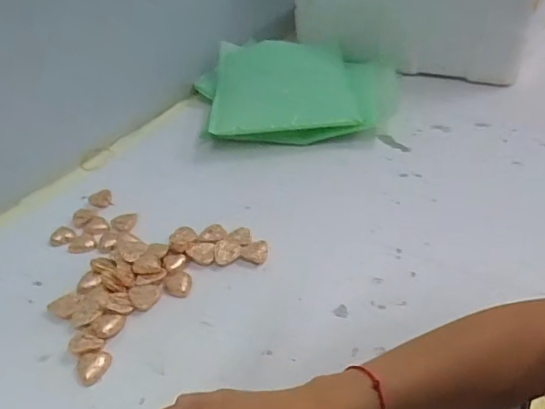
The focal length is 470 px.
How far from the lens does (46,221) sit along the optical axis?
26.87 inches

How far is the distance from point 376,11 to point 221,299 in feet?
2.474

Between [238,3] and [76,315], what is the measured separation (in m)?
0.826

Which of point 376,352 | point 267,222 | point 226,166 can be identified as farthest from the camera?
point 226,166

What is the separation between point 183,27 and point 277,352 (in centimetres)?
99.3

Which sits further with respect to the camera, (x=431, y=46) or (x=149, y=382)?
(x=431, y=46)

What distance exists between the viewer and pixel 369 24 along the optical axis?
1.017 metres

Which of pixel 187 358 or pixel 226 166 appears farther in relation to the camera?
pixel 226 166

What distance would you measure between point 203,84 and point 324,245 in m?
0.521

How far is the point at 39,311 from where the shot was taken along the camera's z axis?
0.526 metres

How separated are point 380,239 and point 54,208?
48.8 centimetres

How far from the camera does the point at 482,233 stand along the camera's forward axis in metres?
0.554

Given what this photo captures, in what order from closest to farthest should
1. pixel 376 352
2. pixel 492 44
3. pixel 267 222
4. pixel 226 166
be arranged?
pixel 376 352 < pixel 267 222 < pixel 226 166 < pixel 492 44

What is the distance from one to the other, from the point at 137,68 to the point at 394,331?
44.76 inches

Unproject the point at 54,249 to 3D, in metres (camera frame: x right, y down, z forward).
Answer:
(-0.284, 0.058, 0.609)

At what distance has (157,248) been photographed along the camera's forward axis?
0.560 metres

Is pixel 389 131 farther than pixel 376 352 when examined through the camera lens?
Yes

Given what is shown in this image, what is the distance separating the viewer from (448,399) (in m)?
0.330

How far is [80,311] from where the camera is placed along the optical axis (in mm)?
503

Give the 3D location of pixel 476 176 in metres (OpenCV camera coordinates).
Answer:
(0.277, -0.037, 0.635)

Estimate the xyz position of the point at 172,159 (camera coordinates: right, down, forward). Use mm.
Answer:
(-162, -73, 765)

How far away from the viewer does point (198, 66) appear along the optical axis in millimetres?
1291

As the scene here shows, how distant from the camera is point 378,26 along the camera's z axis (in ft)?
3.353
